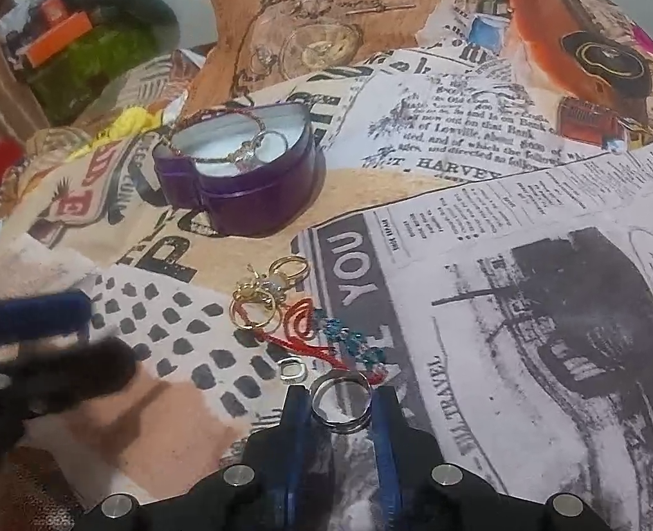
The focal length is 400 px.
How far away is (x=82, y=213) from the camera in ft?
0.949

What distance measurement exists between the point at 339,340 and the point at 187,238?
0.346 feet

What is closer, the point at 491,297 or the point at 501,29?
the point at 491,297

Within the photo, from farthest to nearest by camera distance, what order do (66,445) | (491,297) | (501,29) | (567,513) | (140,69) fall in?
(140,69)
(501,29)
(491,297)
(66,445)
(567,513)

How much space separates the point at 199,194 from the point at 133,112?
0.550 meters

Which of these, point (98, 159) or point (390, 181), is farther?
point (98, 159)

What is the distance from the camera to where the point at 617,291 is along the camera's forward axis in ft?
0.441

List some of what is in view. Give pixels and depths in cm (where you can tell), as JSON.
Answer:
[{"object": "purple heart-shaped tin", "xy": [244, 178], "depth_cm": 18.2}, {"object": "little square link", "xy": [291, 370], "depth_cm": 14.1}, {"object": "bed", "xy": [572, 276], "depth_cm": 14.6}, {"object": "silver ring", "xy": [340, 401]}]

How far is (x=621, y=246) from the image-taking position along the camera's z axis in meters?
0.149

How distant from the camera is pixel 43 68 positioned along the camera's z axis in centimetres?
117.5

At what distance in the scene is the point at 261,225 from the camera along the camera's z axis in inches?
7.85

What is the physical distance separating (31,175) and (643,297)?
3.502ft

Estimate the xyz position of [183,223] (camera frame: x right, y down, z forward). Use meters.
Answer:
(-0.081, -0.025, 0.215)

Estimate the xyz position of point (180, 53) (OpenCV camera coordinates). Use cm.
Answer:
(-38.9, -57.5, 90.9)

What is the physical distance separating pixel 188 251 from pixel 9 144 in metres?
1.248

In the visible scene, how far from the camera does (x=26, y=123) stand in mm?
1349

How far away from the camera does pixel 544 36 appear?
0.467m

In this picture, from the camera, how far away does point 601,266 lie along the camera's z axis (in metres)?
0.146
